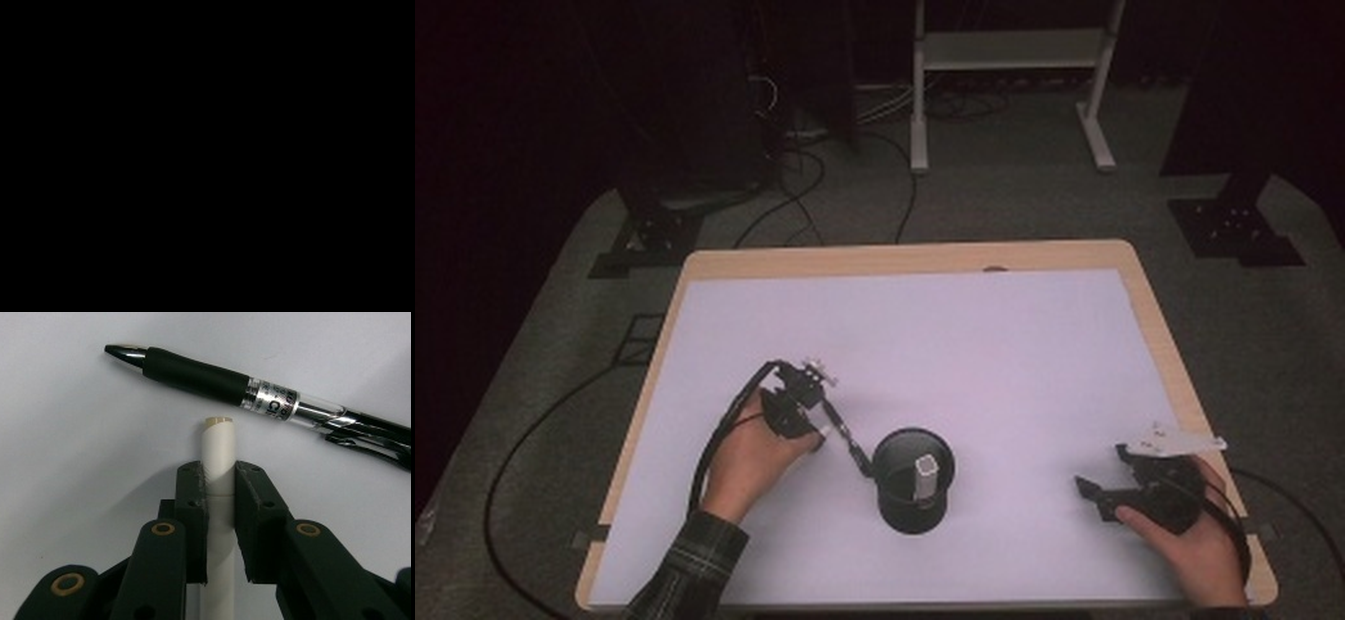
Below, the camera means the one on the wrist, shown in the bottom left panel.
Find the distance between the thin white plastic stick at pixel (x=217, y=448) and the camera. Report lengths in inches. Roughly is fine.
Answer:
4 in
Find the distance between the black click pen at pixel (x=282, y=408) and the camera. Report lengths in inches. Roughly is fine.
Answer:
4 in
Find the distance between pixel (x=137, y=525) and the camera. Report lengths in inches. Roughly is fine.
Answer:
4 in
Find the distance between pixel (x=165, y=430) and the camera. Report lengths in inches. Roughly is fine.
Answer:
4 in
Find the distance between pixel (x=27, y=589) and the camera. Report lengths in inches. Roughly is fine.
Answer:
4 in
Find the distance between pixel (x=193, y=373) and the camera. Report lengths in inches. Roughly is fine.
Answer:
4 in
